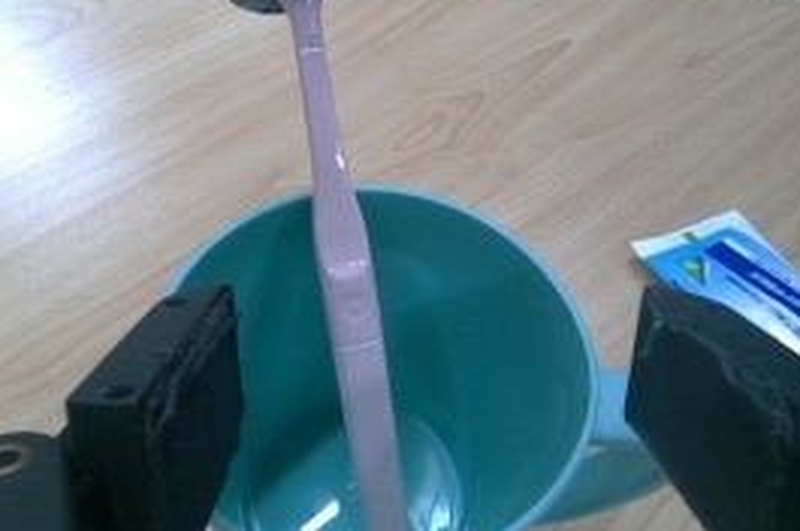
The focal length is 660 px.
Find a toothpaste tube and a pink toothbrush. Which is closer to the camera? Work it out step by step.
Toothpaste tube: pixel (716, 260), depth ~ 26.5 cm
Pink toothbrush: pixel (345, 257), depth ~ 14.7 cm
Comparison: 14.7 < 26.5
Closer to the camera: pink toothbrush
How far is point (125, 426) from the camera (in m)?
0.07
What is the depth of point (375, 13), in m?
0.35
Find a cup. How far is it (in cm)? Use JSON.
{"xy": [520, 451], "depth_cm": 16.5}
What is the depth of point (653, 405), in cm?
10.0
